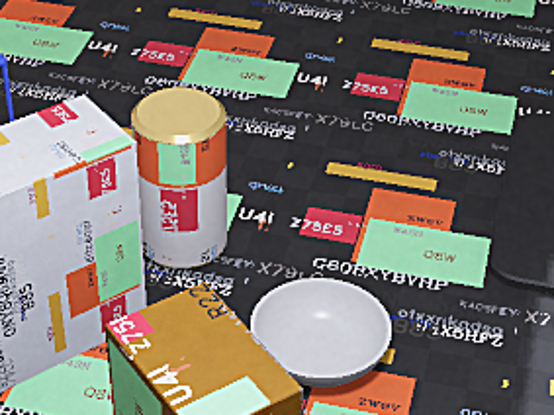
[request] What's the depth to the bowl at pixel column 322, row 329 in m? Answer in JSON.
[reply] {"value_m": 0.894}
[request] Could you estimate how far the can at pixel column 181, row 177 is from the camera in m? Answer in JSON.
[reply] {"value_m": 0.887}
[request] From the camera's point of view, how much farther is point column 335, row 322 than point column 116, row 390 in m? Answer in JSON.
[reply] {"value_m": 0.219}
